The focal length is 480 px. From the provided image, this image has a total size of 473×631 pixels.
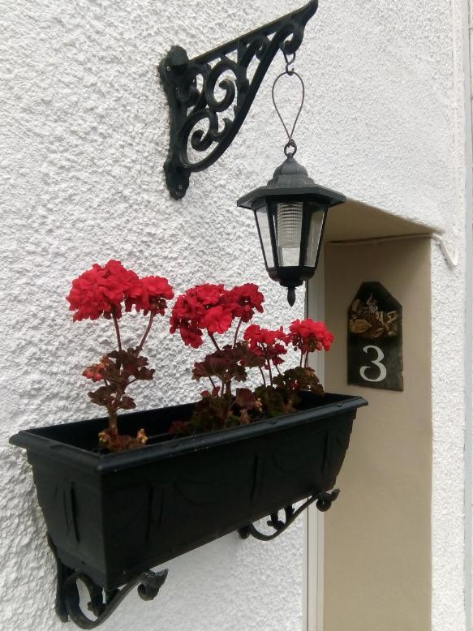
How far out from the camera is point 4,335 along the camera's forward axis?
827 millimetres

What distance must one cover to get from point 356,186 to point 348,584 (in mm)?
1948

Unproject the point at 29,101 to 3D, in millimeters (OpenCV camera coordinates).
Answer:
(-379, -392, 864)

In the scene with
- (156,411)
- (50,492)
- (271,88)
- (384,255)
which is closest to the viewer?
(50,492)

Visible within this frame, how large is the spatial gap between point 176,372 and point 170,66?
706 millimetres

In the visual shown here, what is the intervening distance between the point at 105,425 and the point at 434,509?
181 centimetres

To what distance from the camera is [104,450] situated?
838 mm

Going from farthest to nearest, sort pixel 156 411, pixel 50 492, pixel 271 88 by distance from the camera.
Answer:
pixel 271 88 > pixel 156 411 > pixel 50 492

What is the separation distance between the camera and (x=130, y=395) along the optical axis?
101 cm

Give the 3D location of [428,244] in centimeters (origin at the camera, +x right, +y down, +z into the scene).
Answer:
(90, -33, 221)

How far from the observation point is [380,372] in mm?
2380

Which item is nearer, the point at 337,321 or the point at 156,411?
the point at 156,411

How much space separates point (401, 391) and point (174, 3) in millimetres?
1866

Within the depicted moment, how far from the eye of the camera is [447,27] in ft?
7.75

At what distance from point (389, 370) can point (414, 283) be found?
1.44ft

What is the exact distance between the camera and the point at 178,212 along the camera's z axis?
1.12 metres

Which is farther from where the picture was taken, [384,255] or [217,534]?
[384,255]

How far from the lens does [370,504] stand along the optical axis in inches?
93.7

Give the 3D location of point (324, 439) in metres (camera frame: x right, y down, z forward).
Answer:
(0.20, 0.28, 1.08)

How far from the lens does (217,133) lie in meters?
1.01

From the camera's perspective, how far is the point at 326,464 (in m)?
1.11

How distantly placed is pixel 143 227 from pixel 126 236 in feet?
0.16
